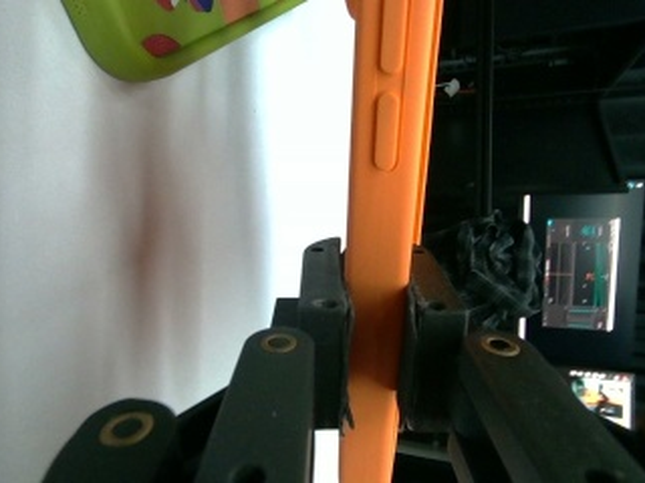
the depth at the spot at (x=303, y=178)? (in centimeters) 25.6 cm
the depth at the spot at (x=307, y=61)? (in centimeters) 25.7 cm
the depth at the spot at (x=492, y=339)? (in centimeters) 7.1 cm
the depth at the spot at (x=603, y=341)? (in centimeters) 182.8 cm
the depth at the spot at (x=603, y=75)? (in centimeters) 156.9 cm
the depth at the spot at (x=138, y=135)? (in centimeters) 13.4 cm
